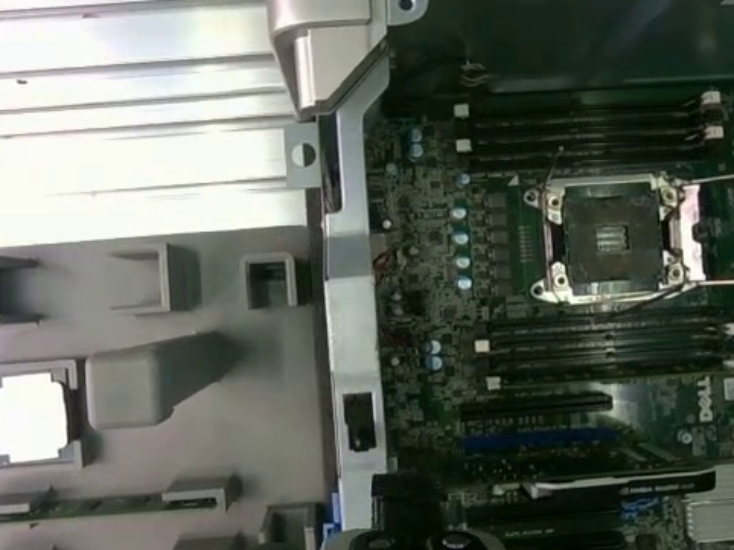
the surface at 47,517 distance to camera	34cm.
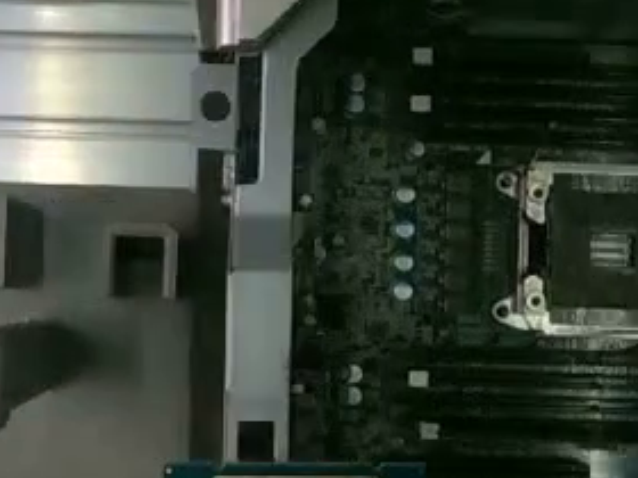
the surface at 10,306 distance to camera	39cm.
